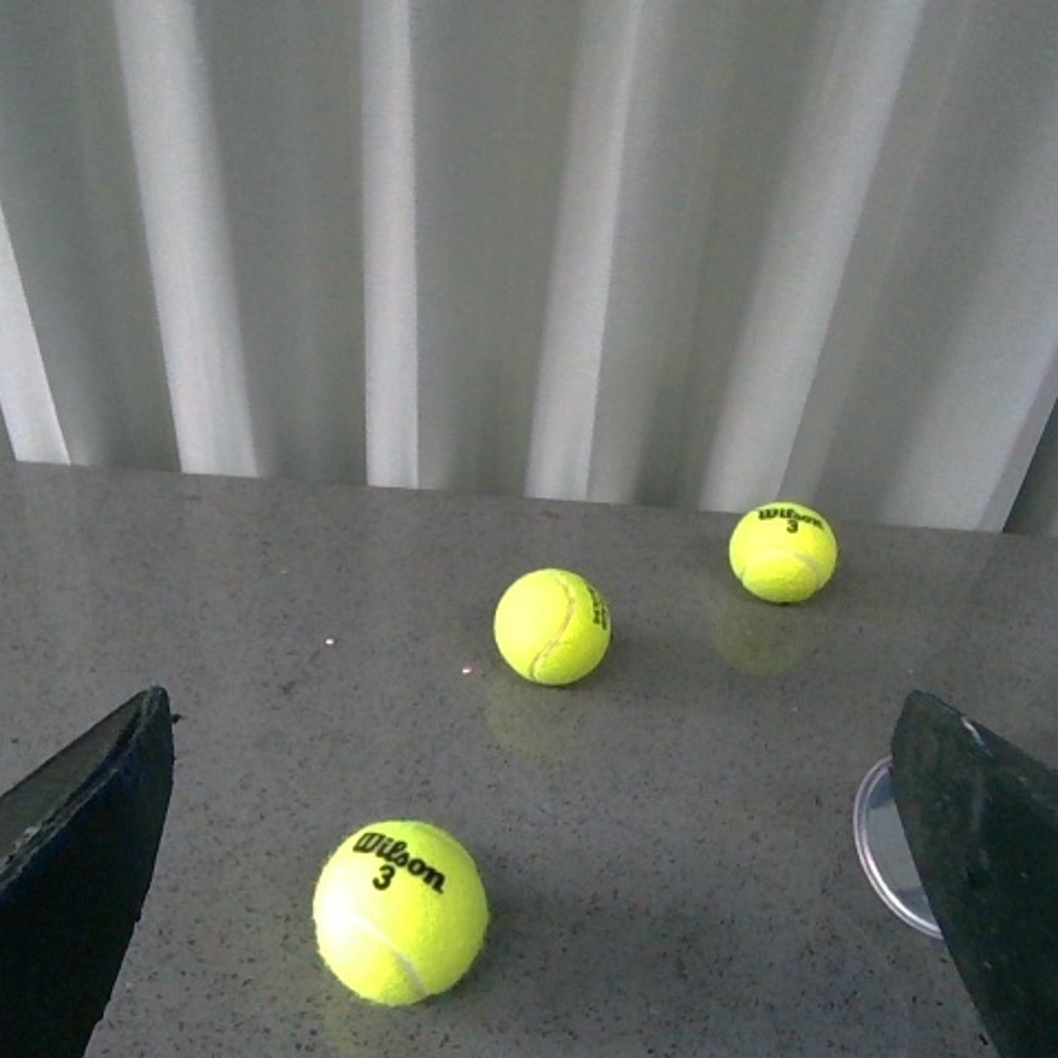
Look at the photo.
Q: In this image, is the yellow-green ball at (x=781, y=545) narrower than 160 millimetres?
A: yes
Q: Tell me how far into the scene the yellow-green ball at (x=781, y=545) sits, measured from the camera.
A: 582 millimetres
